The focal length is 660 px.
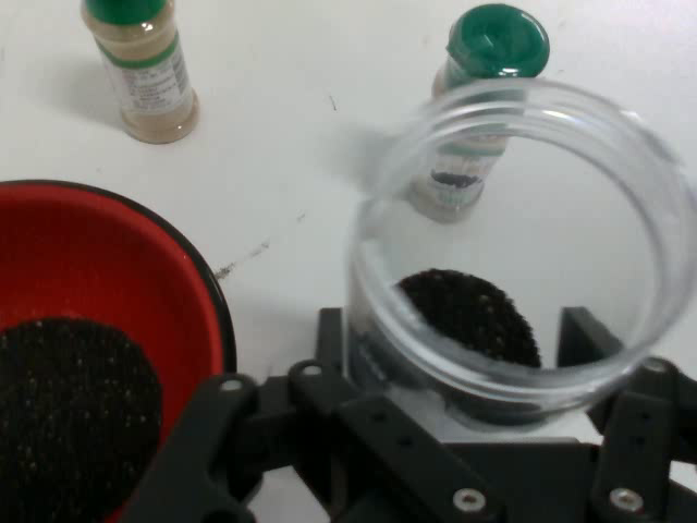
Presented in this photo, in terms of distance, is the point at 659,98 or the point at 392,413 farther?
the point at 659,98

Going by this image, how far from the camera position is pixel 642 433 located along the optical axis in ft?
0.364

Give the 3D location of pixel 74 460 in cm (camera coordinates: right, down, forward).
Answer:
(-10.5, 7.6, 25.4)

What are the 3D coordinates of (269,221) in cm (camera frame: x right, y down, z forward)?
(-3.9, -1.9, 32.1)

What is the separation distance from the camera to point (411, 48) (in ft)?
1.220

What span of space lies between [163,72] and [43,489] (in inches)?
7.06

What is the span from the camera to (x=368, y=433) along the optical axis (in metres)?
0.109

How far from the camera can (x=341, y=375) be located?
137mm

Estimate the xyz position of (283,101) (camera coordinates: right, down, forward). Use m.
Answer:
(-0.035, -0.085, 0.352)

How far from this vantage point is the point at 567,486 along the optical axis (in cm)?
10.5

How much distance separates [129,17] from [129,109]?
0.204 ft

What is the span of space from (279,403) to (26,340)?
0.599 ft

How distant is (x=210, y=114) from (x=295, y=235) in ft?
0.276

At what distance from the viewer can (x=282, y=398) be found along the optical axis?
140mm

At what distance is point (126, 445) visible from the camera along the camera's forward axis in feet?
0.858

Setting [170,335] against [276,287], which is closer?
[170,335]

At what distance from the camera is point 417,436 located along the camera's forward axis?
0.107m

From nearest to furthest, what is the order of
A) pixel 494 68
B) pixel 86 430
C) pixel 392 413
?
pixel 392 413 < pixel 494 68 < pixel 86 430

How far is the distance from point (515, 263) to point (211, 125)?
0.555 feet

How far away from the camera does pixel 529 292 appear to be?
31.1 cm

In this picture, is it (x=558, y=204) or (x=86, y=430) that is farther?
(x=558, y=204)

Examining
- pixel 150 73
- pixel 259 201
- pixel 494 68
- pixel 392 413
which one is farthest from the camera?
pixel 259 201

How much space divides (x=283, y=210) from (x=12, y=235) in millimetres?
119
